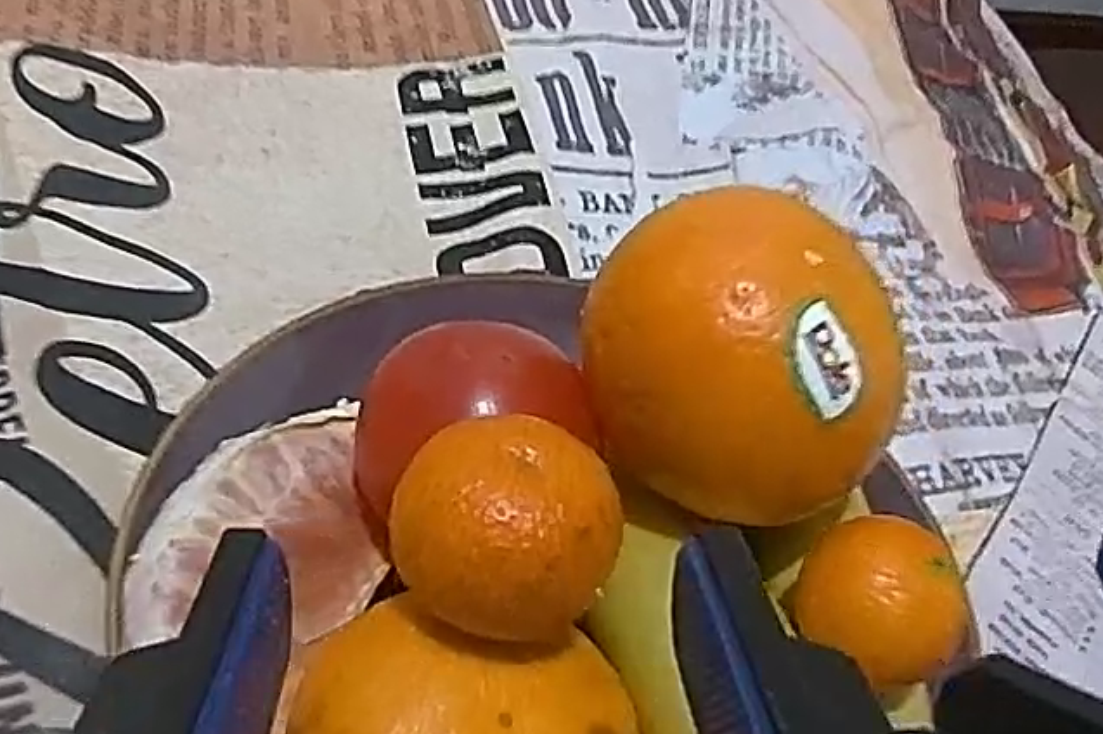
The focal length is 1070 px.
Q1. In the robot's view, is the biggest orange at [740, 329] wider than 1in?
A: No B: Yes
A1. B

Q2. Determine whether the biggest orange at [740, 329] must move left or right to become horizontally centred in the image.
A: left B: right
A2. A

